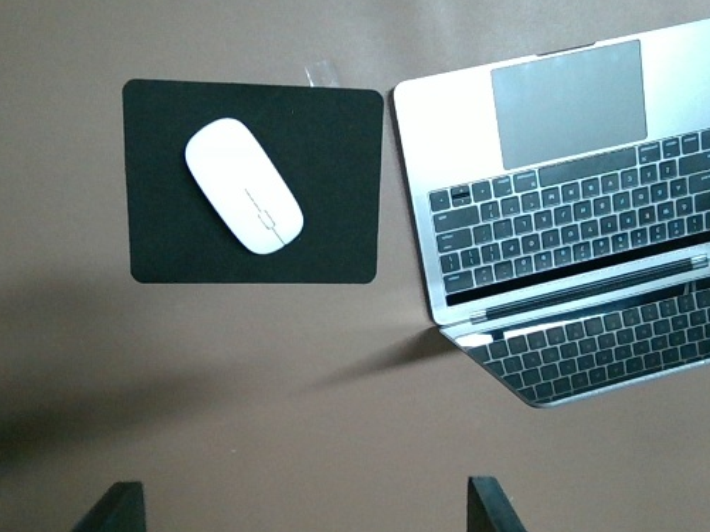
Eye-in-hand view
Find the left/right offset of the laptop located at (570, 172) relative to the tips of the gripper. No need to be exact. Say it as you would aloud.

right by twenty-one centimetres

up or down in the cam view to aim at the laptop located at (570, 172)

up

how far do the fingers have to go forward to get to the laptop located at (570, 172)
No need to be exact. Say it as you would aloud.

thirty-three centimetres

